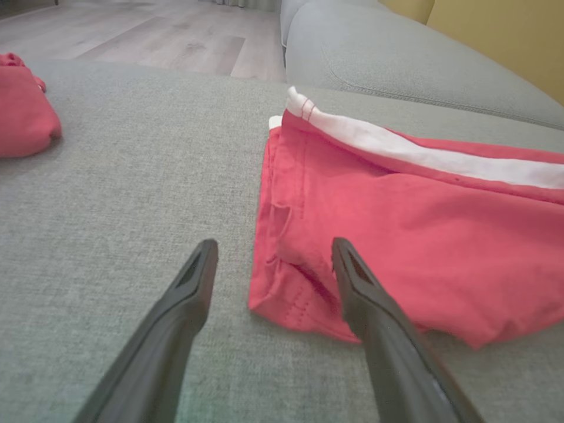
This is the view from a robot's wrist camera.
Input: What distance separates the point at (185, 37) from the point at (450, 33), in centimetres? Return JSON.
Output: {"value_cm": 150.6}
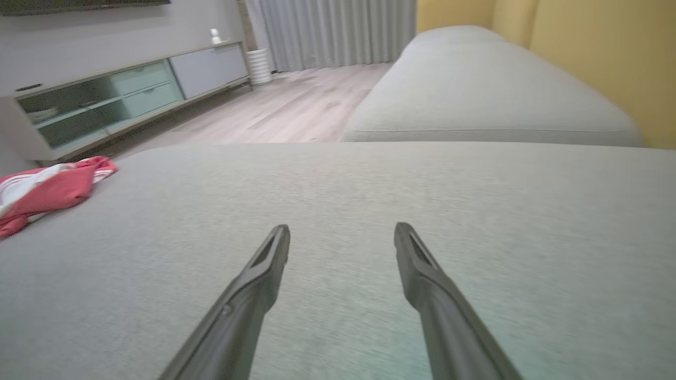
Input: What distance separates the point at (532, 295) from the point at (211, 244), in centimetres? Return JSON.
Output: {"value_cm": 23.7}
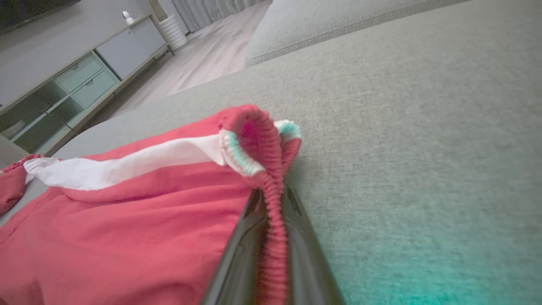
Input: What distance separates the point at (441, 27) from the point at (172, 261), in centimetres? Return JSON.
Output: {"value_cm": 25.2}
